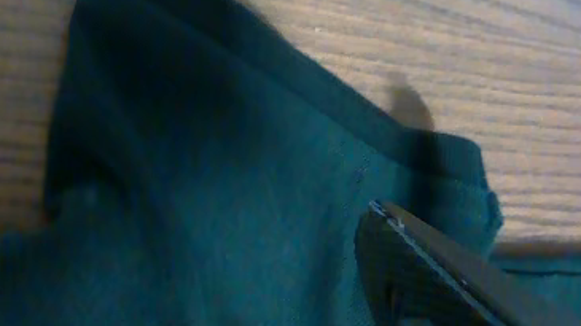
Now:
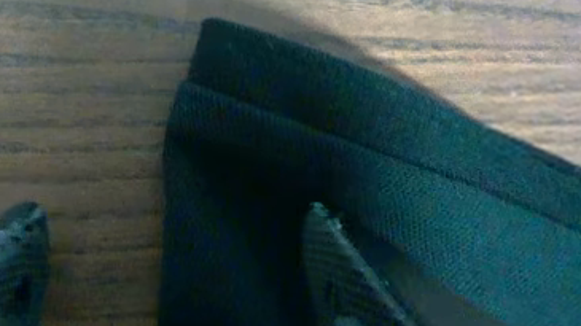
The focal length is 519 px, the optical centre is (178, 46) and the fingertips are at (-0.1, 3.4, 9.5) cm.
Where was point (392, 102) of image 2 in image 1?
[238, 19]
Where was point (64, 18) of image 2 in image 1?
out of view
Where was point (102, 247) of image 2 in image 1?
[17, 76]
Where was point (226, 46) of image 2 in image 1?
out of view
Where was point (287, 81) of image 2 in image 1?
out of view
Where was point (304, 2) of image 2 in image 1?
out of view
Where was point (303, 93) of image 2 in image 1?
out of view
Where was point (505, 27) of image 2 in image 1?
out of view
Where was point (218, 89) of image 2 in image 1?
out of view
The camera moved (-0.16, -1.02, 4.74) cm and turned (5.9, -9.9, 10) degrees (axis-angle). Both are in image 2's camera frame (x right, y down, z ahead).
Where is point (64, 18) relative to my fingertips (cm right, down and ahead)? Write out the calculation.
Match in image 1: out of view, so can't triangulate
Estimated depth ≈ 11.3 cm
Right of the camera = (x − centre x) × depth / focal length = (64 − 178) × 11.3 / 519 = -2.5 cm
Down from the camera = (y − centre y) × depth / focal length = (18 − 46) × 11.3 / 519 = -0.6 cm
Offset = (right, down, depth) − fingertips = (-2.5, -0.6, 11.3) − (-0.1, 3.4, 9.5) = (-2.4, -4.0, 1.8) cm
Between the fingers? no
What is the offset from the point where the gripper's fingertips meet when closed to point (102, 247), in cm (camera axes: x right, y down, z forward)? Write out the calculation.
Match in image 1: (17, 76)
Lens distortion: small
Corrected for the turn = (17, 76) rotated by (-5.9, 9.9, -10) degrees = (121, 147)
Disparity in y = 147 − 247 = -100 px
Pixels from centre = 147 − 46 = 101 px
Depth = (focal length × move down − pixels from centre × move ahead) / disparity = (519 × (-1.02) − 101 × 4.74) / (-100) = (-529.38 − 478.74) / (-100) = -1008.12 / (-100) = 10.1 cm
Right of the camera = (x − centre x) × depth / focal length = (102 − 178) × 10.1 / 519 = -1.5 cm
Down from the camera = (y − centre y) × depth / focal length = (247 − 46) × 10.1 / 519 = 3.9 cm
Offset = (right, down, depth) − fingertips = (-1.5, 3.9, 10.1) − (-0.1, 3.4, 9.5) = (-1.4, 0.5, 0.6) cm
Between the fingers? yes
